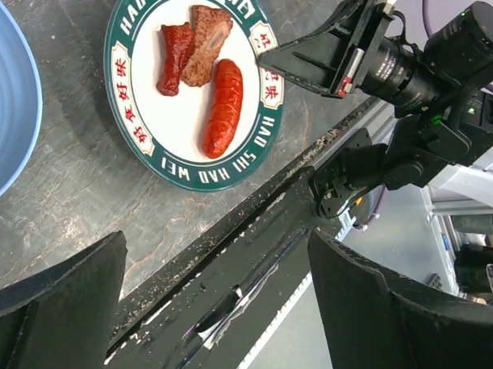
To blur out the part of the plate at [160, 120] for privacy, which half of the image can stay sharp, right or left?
right
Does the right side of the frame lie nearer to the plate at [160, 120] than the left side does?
no
